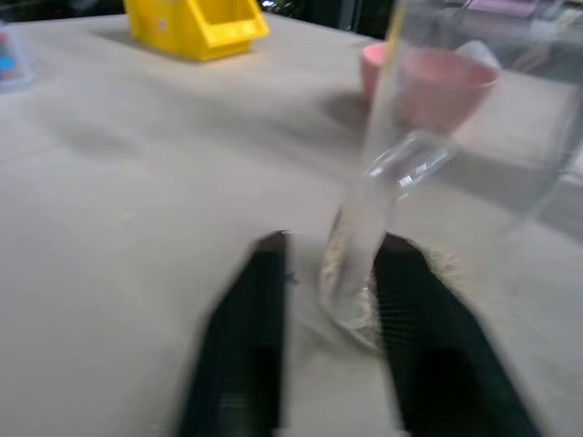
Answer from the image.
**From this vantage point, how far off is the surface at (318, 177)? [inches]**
9.6 inches

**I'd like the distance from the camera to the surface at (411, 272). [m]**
0.076 meters

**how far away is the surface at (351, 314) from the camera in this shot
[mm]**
148 millimeters

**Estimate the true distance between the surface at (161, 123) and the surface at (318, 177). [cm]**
14.4 centimeters

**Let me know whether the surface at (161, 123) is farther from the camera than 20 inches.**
no

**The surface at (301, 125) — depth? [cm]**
31.3 centimeters

